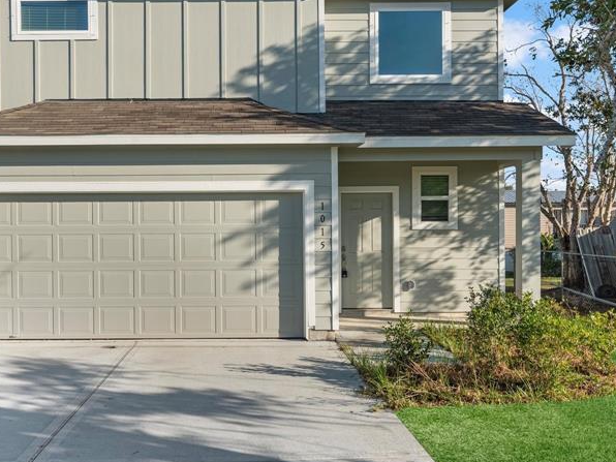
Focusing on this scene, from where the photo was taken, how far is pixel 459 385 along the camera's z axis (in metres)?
6.31

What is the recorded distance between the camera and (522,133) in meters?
9.91

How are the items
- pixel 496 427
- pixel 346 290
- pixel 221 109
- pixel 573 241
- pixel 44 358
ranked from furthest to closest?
pixel 573 241 > pixel 346 290 > pixel 221 109 > pixel 44 358 > pixel 496 427

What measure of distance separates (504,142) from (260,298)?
4425 millimetres

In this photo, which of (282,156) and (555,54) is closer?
(282,156)

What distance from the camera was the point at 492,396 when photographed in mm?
6133

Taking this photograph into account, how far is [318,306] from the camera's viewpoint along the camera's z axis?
9.06m

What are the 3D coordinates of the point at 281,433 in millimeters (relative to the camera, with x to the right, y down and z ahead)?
(-226, 1670, 5132)

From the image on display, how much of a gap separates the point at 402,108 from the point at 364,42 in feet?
4.85

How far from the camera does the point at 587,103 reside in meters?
16.0

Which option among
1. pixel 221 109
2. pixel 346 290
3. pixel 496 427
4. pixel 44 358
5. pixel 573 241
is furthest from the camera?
pixel 573 241

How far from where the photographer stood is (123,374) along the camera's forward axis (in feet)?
22.9

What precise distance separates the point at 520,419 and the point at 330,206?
4326 mm

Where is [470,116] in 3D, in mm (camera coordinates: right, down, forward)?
(2702, -1932, 10793)

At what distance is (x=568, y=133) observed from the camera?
996 centimetres

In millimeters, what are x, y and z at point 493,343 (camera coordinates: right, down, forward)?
(1838, 1129, 6470)

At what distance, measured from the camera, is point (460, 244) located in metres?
11.8

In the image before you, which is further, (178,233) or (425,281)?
(425,281)

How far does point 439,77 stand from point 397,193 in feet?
7.48

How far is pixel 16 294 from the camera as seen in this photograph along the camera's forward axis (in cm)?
870

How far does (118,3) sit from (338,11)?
3.94 metres

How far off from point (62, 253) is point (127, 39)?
382 centimetres

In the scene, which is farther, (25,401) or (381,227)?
(381,227)
